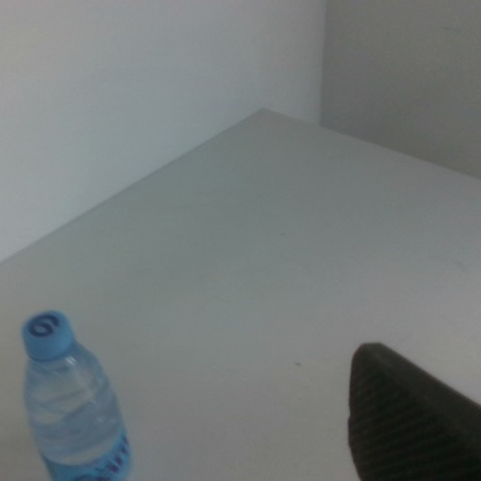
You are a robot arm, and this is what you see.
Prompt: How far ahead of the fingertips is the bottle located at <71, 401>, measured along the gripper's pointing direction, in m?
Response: Roughly 0.224 m.

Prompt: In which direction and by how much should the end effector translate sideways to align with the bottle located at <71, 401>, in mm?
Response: About 56 mm to the left, I think.

